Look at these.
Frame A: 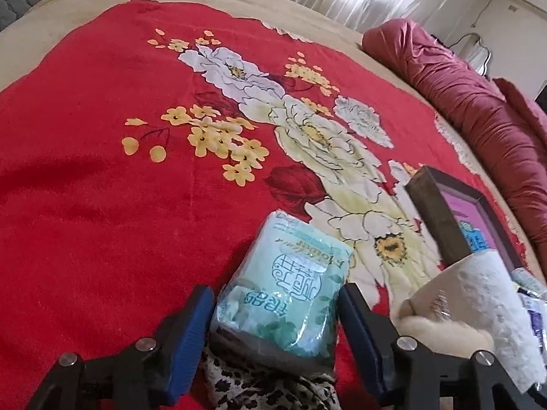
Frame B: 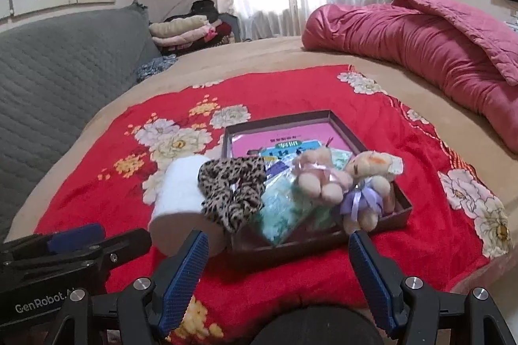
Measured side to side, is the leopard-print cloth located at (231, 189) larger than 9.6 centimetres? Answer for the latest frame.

no

